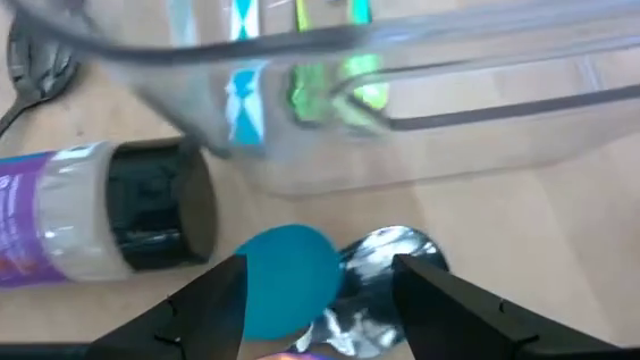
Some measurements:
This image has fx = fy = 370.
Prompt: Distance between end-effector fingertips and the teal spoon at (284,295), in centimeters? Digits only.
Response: 1.8

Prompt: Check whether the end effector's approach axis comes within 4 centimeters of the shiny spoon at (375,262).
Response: Yes

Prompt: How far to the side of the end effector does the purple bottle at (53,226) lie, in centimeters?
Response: 7.8 left

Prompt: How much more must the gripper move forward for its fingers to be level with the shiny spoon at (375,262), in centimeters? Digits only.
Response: 1.1

